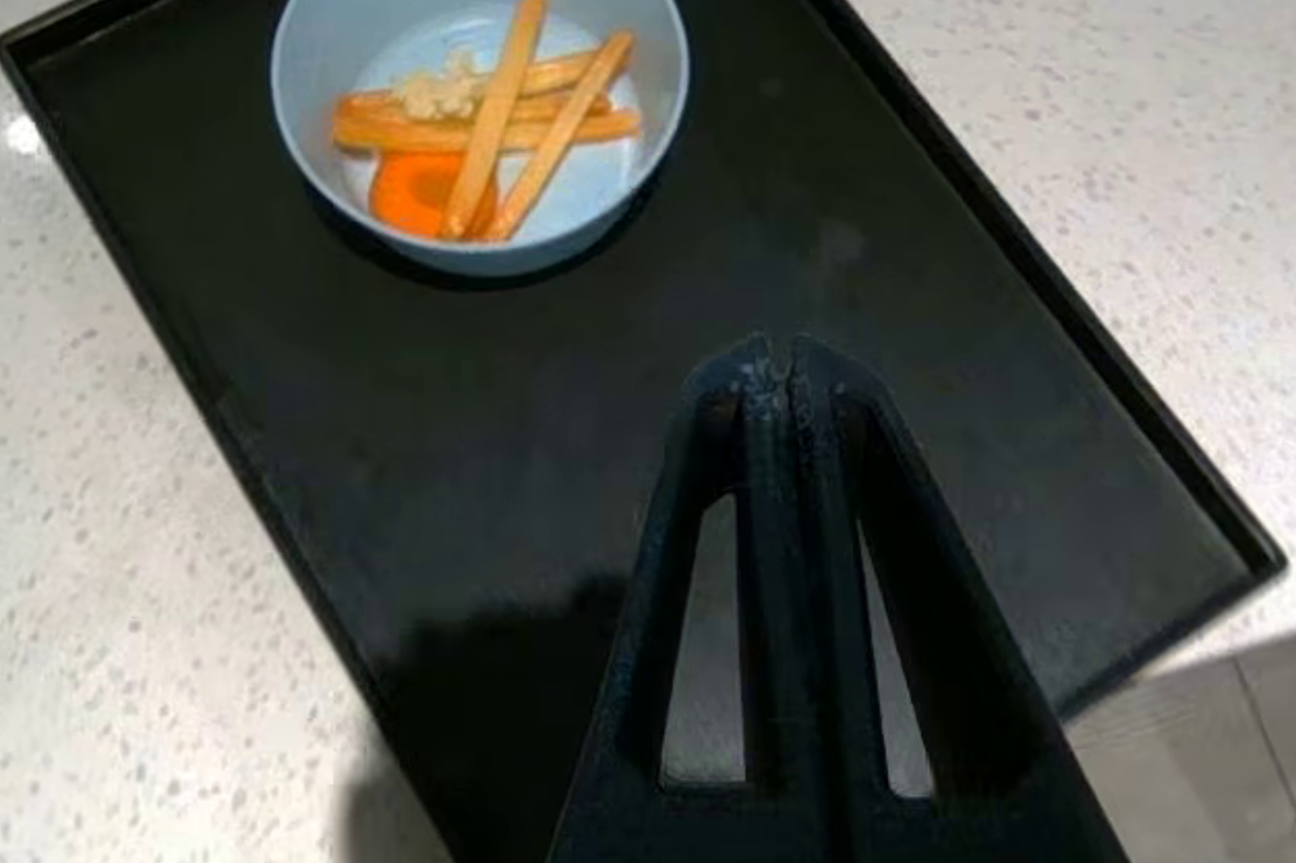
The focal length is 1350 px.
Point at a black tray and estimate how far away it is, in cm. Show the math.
Location: (429, 408)
Edge pixels: (269, 524), (951, 136)
Span in pixels = sqrt((951 - 269)^2 + (524 - 136)^2) = 785 px
True span ≈ 24.6 cm
Distance from the camera = focal length * true span / span in pixels = 1350 * 24.6 / 785 = 42.3 cm
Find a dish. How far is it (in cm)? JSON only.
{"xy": [410, 15], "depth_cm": 42.5}
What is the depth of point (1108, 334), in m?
0.415
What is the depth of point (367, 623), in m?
0.390
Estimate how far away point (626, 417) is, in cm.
41.1
